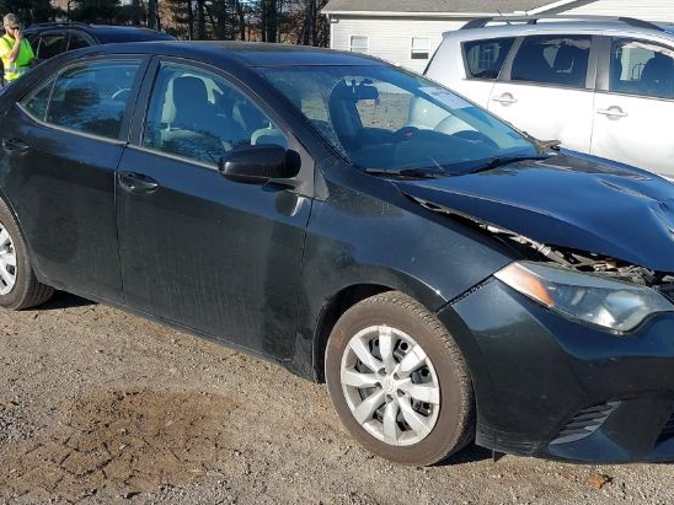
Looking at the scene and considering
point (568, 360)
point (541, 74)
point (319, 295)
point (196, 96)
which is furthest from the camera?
point (541, 74)

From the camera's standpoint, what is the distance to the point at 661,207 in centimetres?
398

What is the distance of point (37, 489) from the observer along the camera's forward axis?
351cm

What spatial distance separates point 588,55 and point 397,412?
5.41 meters

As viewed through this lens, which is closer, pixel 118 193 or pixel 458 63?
pixel 118 193

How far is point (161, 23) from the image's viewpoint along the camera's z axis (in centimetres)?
4437

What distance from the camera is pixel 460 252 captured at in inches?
133

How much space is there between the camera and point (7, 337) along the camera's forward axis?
5184 millimetres

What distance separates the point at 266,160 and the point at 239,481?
1378 millimetres

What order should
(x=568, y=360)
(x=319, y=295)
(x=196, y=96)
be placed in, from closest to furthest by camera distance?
(x=568, y=360) → (x=319, y=295) → (x=196, y=96)

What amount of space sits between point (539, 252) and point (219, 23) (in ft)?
142

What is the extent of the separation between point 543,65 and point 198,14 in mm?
38611

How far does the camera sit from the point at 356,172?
3815mm

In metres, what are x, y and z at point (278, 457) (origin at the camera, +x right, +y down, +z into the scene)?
(-0.26, 0.90, 3.78)

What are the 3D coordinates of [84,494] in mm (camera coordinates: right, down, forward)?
(-1005, 964, 3464)

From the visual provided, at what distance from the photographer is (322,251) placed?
3.75 meters

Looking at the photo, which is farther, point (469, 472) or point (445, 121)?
point (445, 121)

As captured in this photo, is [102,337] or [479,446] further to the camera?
[102,337]

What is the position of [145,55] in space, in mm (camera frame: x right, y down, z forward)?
(-1014, -1044, 4721)

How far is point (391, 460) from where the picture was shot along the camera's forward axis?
3.66 metres

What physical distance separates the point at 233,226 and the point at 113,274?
0.98m

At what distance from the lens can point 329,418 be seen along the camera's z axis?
4.15 m

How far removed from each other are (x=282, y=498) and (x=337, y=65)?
93.1 inches
